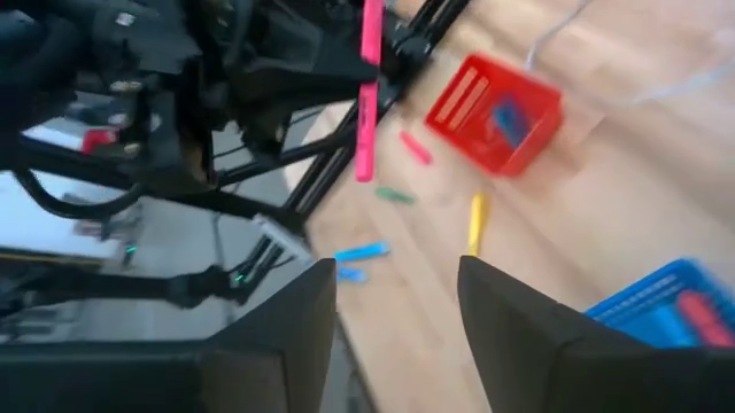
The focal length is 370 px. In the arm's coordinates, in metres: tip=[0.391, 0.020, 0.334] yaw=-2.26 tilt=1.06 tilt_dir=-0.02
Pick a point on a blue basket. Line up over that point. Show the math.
Blue basket: pixel (628, 311)
Where the gripper would land: (662, 330)
Gap right in the image ≈ -0.019 m
Gap up in the image ≈ 0.017 m
Image right, in the arm's axes = (cos(yaw), sin(yaw)) = (cos(-2.26), sin(-2.26)) = (-0.636, -0.772)
Image up, in the arm's axes = (-sin(yaw), cos(yaw)) = (0.772, -0.636)
Move = gap right × image right + gap up × image up = -0.019 × (-0.636, -0.772) + 0.017 × (0.772, -0.636) = (0.025, 0.004) m
Target = tip + move = (0.391, 0.020) + (0.025, 0.004) = (0.416, 0.024) m
Length of the move = √(0.025² + 0.004²) = 0.025 m
Lined up to begin with (within 0.02 m)? 0.025 ≥ 0.02, so no
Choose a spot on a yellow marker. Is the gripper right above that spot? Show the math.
Yellow marker: pixel (478, 201)
Where the gripper would land: (662, 330)
Gap right in the image ≈ -0.156 m
Gap up in the image ≈ 0.171 m
Image right, in the arm's axes = (cos(yaw), sin(yaw)) = (cos(-2.26), sin(-2.26)) = (-0.636, -0.772)
Image up, in the arm's axes = (-sin(yaw), cos(yaw)) = (0.772, -0.636)
Move = gap right × image right + gap up × image up = -0.156 × (-0.636, -0.772) + 0.171 × (0.772, -0.636) = (0.231, 0.012) m
Target = tip + move = (0.391, 0.020) + (0.231, 0.012) = (0.622, 0.032) m
Length of the move = √(0.231² + 0.012²) = 0.231 m
Lined up (within 0.02 m)? 0.231 ≥ 0.02, so no
